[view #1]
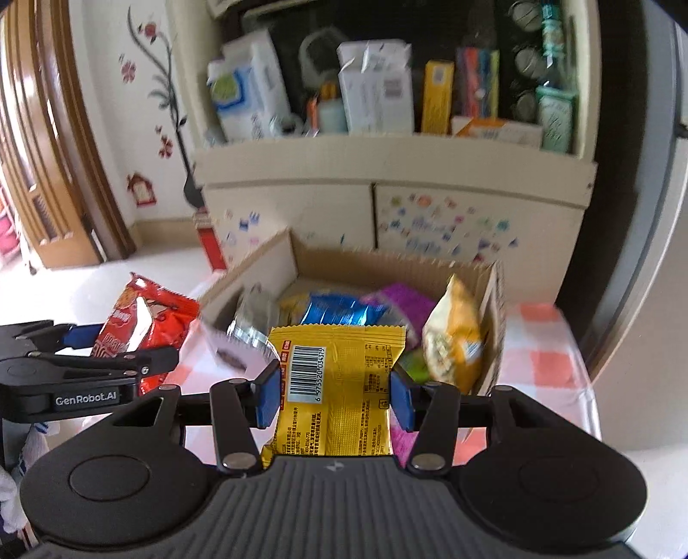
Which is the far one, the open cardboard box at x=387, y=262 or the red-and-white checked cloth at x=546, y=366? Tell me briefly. the open cardboard box
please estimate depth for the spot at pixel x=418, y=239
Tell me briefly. About 389 millimeters.
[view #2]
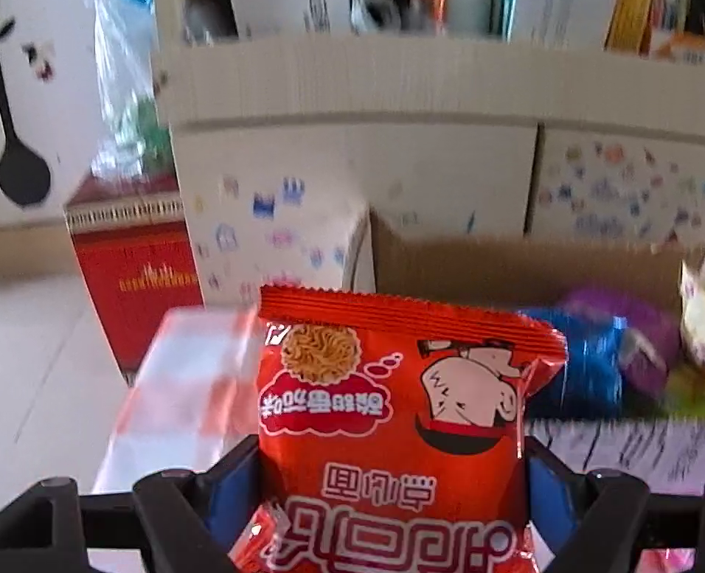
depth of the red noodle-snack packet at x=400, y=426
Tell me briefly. Maybe 130 millimeters.
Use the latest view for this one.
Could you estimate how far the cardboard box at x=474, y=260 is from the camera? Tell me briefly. Estimated at 410 millimeters.
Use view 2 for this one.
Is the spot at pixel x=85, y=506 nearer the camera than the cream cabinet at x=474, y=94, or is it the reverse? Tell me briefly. The spot at pixel x=85, y=506.
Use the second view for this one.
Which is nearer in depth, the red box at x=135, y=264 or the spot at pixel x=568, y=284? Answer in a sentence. The nearer one is the spot at pixel x=568, y=284.
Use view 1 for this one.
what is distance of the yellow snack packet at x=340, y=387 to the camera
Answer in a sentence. I'd say 128 millimeters.
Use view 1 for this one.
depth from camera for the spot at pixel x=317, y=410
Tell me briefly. Approximately 123 millimeters.
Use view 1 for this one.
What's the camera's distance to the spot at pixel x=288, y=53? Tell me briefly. About 361 millimeters from the camera.
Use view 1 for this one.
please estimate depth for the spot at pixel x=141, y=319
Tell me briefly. 195 millimeters.
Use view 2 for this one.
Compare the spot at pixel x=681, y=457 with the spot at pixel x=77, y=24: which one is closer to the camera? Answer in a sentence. The spot at pixel x=681, y=457 is nearer.
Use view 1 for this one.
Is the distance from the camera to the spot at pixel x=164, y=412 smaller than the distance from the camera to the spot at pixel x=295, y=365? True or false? true
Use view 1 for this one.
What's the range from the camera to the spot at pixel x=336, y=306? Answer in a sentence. I'd say 312 millimeters.
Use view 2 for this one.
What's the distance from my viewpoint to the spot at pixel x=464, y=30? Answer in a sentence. I'd say 352 millimeters.
